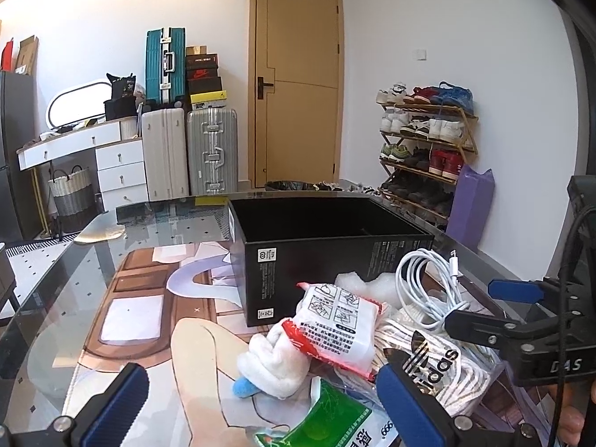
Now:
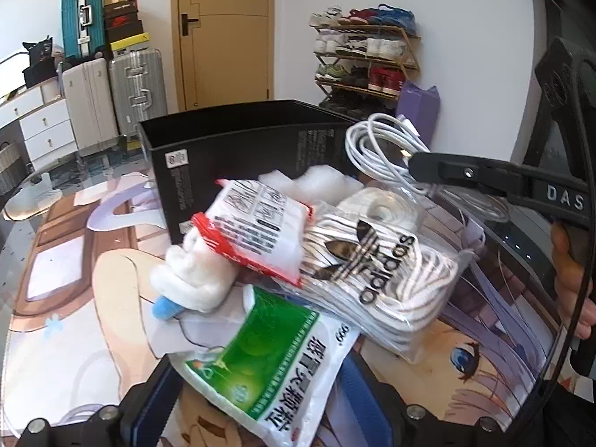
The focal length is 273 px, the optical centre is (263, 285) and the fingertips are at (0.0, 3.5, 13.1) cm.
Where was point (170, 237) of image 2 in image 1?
[247, 318]
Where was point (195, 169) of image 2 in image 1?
[280, 264]
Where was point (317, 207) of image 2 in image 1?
[384, 306]
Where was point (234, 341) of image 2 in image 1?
[300, 426]
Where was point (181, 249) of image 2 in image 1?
[266, 340]
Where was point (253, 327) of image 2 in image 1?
[317, 416]
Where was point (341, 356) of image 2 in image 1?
out of view
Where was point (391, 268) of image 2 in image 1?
[434, 381]
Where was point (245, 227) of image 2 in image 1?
[326, 332]
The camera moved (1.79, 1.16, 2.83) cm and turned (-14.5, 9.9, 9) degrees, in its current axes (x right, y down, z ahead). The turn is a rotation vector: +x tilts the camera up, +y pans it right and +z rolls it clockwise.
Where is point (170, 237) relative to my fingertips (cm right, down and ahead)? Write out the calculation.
Same point in image 1: (247, 318)
Lens distortion: too large to triangulate
Depth ≈ 18.2 cm
Right of the camera ≈ -6.6 cm
Down from the camera ≈ -3.4 cm
Offset = (right, down, depth) − fingertips = (-6.6, -3.4, 18.2) − (0.0, 3.5, 13.1) = (-6.6, -6.9, 5.1) cm
Is that point where the fingertips would close? no
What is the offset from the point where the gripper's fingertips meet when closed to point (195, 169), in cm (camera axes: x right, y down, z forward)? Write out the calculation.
Same point in image 1: (280, 264)
Lens distortion: too large to triangulate
Depth ≈ 15.6 cm
Right of the camera ≈ -4.3 cm
Down from the camera ≈ -7.2 cm
Offset = (right, down, depth) − fingertips = (-4.3, -7.2, 15.6) − (0.0, 3.5, 13.1) = (-4.3, -10.7, 2.5) cm
Is that point where the fingertips would close? no
